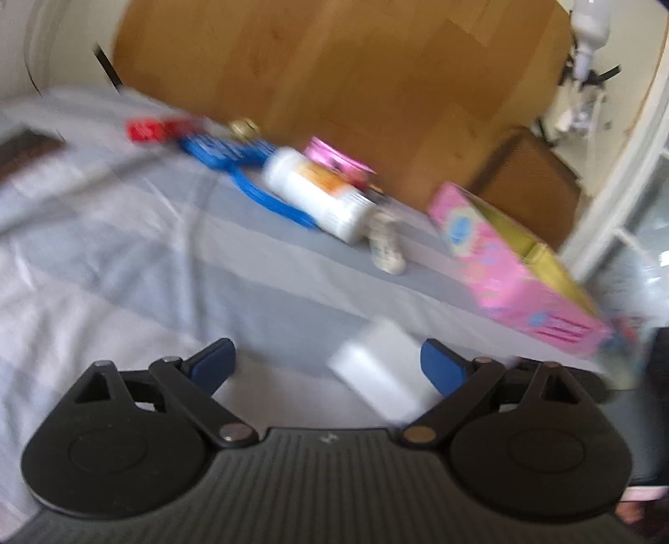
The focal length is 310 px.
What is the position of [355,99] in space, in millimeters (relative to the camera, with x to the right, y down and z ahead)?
(42, -253, 417)

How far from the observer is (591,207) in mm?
568

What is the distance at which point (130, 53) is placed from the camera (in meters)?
0.32

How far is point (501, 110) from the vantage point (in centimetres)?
42.8

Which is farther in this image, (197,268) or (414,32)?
(414,32)

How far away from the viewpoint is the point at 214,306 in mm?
186

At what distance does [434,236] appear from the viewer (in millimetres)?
485

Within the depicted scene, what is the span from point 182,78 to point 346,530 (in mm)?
511

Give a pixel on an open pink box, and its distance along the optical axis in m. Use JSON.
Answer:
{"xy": [514, 268], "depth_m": 0.312}

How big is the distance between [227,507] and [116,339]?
5.33 inches

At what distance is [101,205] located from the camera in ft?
0.65

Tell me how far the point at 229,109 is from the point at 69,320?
389mm

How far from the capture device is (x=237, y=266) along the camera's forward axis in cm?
22.5

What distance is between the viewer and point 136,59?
12.98 inches

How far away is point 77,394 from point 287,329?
0.15 meters

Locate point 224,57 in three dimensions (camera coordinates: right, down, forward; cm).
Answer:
(-14.7, -30.1, 35.5)

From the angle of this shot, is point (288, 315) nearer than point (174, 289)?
No
